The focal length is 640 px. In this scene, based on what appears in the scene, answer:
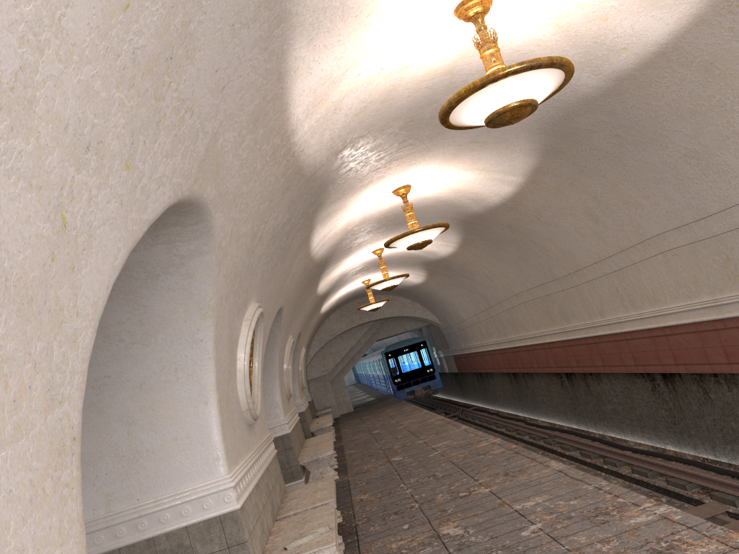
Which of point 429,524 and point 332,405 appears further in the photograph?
point 332,405

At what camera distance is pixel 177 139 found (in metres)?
2.87

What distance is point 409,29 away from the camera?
470 cm

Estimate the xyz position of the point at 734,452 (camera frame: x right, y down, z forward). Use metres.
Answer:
(4.78, 2.30, 8.38)

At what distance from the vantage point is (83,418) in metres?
4.70

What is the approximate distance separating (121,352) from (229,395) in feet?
3.64

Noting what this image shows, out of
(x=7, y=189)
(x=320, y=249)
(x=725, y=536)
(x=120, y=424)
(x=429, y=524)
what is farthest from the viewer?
(x=320, y=249)

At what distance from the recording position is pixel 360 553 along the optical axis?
613cm

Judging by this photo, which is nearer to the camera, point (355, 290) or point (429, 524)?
point (429, 524)

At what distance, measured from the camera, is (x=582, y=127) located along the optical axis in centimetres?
714

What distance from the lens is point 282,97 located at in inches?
159

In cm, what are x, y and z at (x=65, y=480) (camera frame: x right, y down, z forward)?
(-96, 64, 202)

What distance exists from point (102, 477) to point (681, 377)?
7772 millimetres

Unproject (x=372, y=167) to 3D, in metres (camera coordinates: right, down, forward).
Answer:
(0.03, -1.32, 7.73)

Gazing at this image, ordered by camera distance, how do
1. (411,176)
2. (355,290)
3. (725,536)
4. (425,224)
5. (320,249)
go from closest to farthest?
(725,536), (411,176), (320,249), (425,224), (355,290)

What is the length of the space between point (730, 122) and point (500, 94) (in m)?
2.83

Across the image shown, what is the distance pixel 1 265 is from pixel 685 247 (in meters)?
7.77

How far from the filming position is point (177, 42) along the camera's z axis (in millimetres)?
2460

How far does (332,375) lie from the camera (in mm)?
24854

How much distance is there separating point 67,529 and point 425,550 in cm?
423

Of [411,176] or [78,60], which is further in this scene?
[411,176]

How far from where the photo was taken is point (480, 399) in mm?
22493

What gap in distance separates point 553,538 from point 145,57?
4.49m
